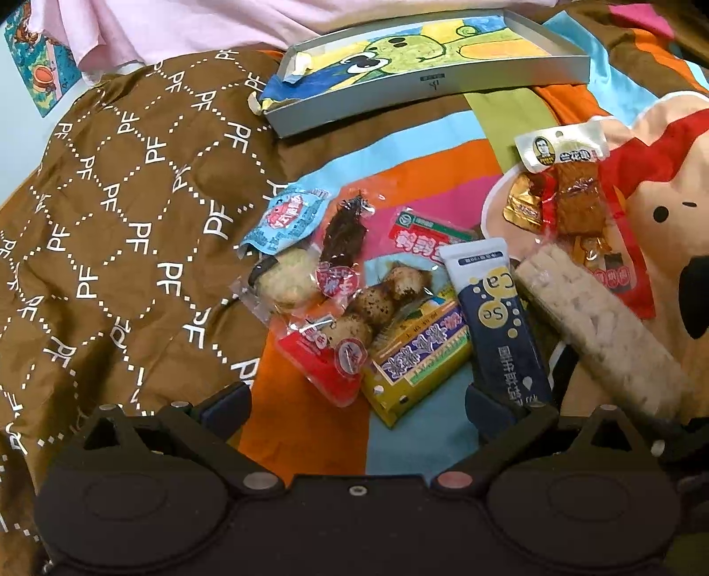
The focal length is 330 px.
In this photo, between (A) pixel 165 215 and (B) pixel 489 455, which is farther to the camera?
(A) pixel 165 215

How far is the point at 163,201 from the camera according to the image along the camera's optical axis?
0.278 metres

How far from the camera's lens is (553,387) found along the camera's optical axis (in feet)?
0.510

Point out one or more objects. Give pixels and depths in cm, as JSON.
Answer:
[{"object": "pale round cake", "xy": [289, 278], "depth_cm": 22.8}, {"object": "shallow grey box", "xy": [426, 83], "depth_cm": 25.5}, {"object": "colourful blanket", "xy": [426, 177], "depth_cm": 25.1}, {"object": "white header", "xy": [569, 146], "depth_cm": 20.3}]

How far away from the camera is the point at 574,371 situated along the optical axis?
0.158 metres

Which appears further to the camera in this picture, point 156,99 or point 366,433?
point 156,99

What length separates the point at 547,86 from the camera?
24.5cm

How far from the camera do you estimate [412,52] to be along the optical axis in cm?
34.2

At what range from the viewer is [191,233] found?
26.0 centimetres

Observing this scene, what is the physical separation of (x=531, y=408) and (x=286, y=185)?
0.306 meters

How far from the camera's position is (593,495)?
44mm

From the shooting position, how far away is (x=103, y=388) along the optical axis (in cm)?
20.4

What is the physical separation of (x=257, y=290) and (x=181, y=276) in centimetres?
8.6

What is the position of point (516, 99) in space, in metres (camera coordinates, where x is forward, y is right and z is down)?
(0.252, 0.155, -0.202)

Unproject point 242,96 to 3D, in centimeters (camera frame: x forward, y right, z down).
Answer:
(29.2, -12.6, -22.7)

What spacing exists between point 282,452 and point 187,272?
0.179m

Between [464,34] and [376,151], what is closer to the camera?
[376,151]

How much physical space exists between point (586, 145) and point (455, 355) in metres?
0.203
